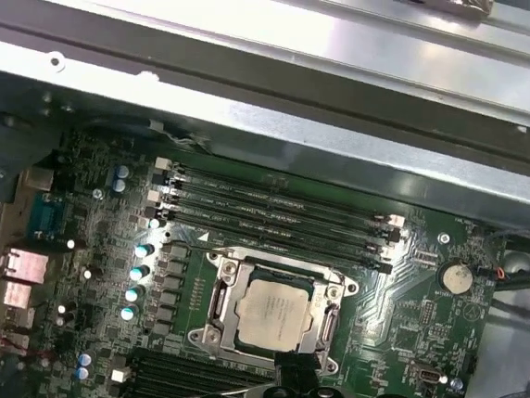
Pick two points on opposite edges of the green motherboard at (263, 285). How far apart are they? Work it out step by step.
True size ≈ 30.2 cm
Endpoints: (47, 288), (493, 282)
Size in pixels = sqrt((493 - 47)^2 + (288 - 282)^2) = 446 px
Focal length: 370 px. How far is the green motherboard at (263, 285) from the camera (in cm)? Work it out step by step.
Depth = focal length * true size / size in pixels = 370 * 30.2 / 446 = 25.1 cm
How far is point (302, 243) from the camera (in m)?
0.246
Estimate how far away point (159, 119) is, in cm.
19.0
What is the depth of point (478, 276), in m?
0.252
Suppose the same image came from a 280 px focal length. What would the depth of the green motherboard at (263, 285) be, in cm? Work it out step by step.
Depth = focal length * true size / size in pixels = 280 * 30.2 / 446 = 19.0 cm
